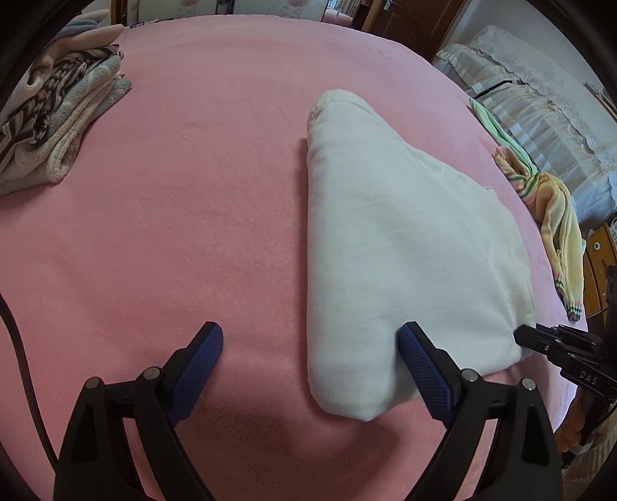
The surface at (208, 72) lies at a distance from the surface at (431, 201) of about 348 millimeters.
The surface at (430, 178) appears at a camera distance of 159 millimeters.
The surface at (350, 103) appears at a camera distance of 151 millimeters.
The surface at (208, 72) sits 245 millimeters from the camera.
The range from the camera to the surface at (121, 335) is 103 millimeters.
